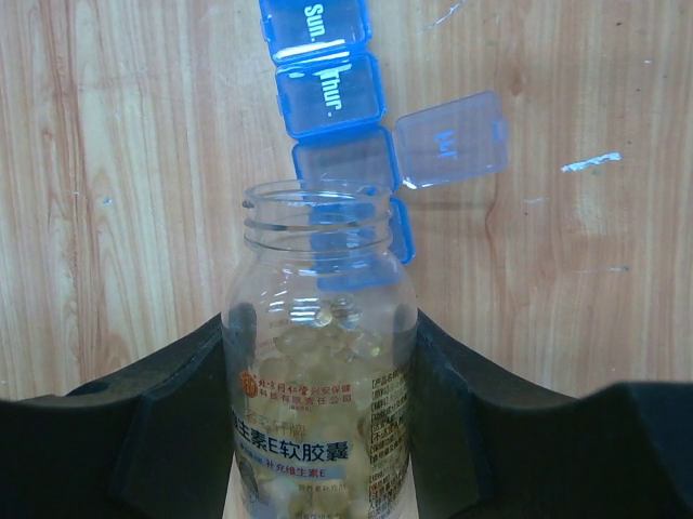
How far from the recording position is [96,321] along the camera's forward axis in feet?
0.635

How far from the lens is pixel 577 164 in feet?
0.607

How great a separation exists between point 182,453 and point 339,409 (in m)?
0.033

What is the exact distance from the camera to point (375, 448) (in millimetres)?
98

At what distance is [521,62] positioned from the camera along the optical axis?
18.0 centimetres

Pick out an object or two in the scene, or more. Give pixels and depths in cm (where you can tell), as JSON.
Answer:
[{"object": "clear uncapped bottle", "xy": [319, 443]}, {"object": "blue pill-organizer strip", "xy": [325, 97], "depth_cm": 16.1}]

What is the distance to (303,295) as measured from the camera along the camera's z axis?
0.090m

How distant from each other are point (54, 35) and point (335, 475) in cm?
20.8

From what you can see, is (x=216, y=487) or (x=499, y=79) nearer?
(x=216, y=487)

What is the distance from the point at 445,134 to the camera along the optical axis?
15.4cm

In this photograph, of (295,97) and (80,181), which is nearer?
(295,97)

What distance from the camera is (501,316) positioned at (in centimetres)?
19.2

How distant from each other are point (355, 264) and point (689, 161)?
182 millimetres

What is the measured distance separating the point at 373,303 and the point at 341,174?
8.9 cm

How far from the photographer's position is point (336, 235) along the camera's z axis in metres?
0.090

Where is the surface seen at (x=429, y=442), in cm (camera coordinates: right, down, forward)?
(1.9, 4.2, 9.4)

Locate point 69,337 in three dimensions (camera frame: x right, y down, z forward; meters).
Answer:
(-0.128, 0.038, 0.195)
